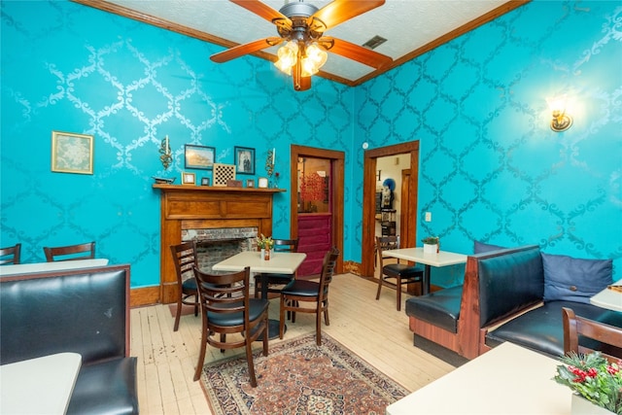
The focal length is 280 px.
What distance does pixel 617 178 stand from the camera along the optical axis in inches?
97.7

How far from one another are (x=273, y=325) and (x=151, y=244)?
198 cm

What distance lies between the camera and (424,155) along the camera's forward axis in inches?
164

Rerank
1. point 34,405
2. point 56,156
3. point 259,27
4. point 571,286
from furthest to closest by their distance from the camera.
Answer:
point 259,27 > point 56,156 > point 571,286 > point 34,405

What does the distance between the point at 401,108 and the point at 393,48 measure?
87cm

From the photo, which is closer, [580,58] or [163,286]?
[580,58]

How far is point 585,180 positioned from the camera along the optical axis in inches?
105

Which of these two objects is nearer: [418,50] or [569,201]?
[569,201]

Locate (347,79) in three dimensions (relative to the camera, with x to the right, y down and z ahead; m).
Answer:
(0.68, -2.40, 5.27)

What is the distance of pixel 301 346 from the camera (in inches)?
105

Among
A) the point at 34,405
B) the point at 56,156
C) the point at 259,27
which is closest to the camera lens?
the point at 34,405

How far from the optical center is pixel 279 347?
8.69 ft

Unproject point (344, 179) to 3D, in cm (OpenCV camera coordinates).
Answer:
(64, -54, 538)

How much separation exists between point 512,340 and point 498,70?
2964 millimetres

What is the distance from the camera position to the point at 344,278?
16.6 ft

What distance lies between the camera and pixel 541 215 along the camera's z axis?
2.96m

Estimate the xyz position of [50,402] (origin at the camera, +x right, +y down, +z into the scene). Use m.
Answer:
(-0.80, 0.60, 0.86)

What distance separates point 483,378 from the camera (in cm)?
103

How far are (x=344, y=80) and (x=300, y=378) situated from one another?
4850 millimetres

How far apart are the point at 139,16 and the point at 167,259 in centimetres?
307

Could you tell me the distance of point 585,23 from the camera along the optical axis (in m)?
2.65

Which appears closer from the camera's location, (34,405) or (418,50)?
(34,405)

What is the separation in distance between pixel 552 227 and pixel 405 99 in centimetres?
263
